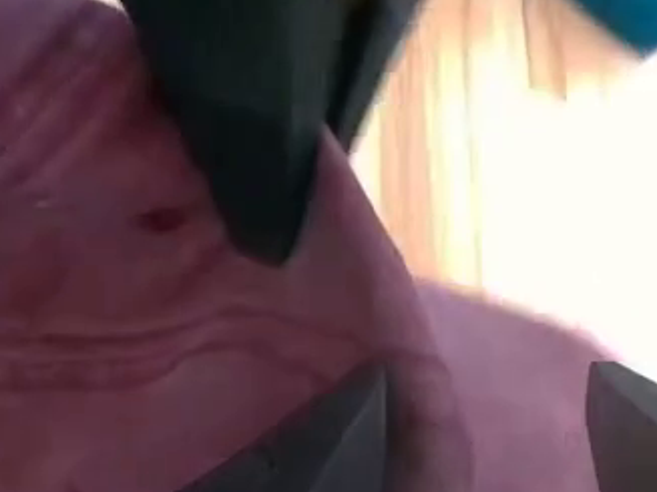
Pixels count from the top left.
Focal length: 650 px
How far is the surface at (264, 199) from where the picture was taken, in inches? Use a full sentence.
Seen from the camera, the surface at (264, 199) lies at a depth of 4.5 in.
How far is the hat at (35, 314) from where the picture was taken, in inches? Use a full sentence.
Seen from the camera, the hat at (35, 314) lies at a depth of 5.3 in.
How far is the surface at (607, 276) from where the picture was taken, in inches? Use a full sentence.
Seen from the camera, the surface at (607, 276) lies at a depth of 13.1 in.
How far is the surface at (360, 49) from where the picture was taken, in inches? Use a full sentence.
Seen from the camera, the surface at (360, 49) lies at a depth of 4.7 in.
